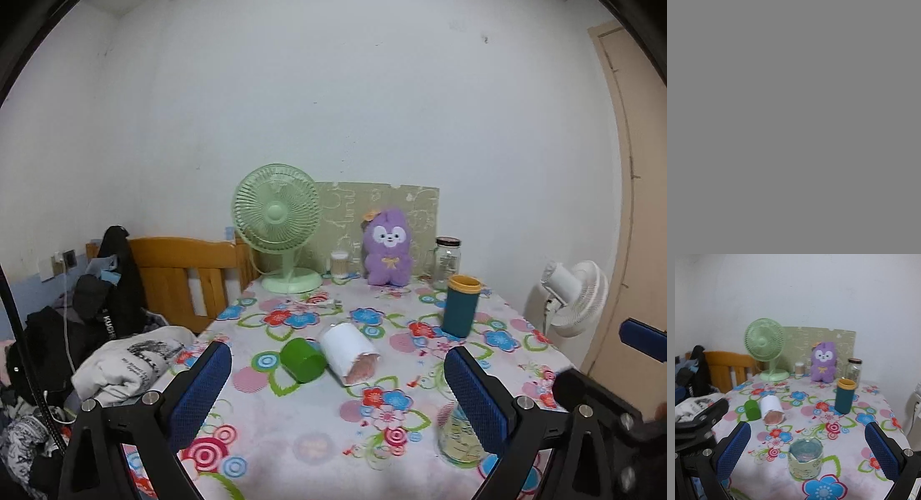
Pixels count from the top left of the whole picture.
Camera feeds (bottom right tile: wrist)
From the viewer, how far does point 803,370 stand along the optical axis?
82.4cm

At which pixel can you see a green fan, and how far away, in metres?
[766, 351], 0.655 metres

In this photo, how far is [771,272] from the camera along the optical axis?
695 millimetres

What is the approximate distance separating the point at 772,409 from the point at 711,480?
329mm

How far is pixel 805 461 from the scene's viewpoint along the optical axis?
19.9 centimetres

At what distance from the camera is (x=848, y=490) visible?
0.182 m

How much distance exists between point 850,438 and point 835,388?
341 millimetres

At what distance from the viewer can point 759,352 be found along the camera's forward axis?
65.7cm

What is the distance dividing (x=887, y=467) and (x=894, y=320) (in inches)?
33.02

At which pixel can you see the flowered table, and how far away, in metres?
(870, 410), 0.459 metres

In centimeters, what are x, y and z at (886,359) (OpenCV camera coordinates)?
(51.5, -11.0, 68.8)

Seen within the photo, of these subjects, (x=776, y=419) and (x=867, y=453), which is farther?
(x=776, y=419)

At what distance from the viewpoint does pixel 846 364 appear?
0.770m

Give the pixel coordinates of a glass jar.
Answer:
(853,369)

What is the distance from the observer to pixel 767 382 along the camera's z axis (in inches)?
27.90

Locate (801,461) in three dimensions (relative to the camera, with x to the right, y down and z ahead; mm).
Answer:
(5, 142, 199)

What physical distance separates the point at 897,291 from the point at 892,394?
66.2cm

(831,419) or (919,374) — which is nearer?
(831,419)

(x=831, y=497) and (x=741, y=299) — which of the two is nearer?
(x=831, y=497)

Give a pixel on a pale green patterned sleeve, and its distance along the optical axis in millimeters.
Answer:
[805,470], 202 millimeters

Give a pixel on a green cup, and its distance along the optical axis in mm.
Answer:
[752,410], 393 mm

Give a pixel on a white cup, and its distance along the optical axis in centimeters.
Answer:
(772,410), 36.6 centimeters

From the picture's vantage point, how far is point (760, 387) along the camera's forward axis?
0.646 m
